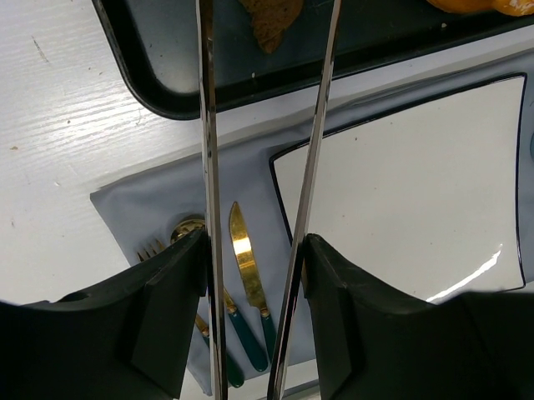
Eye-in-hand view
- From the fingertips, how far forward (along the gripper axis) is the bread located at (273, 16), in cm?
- 14.6 centimetres.
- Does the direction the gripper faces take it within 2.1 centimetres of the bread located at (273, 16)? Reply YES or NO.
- NO.
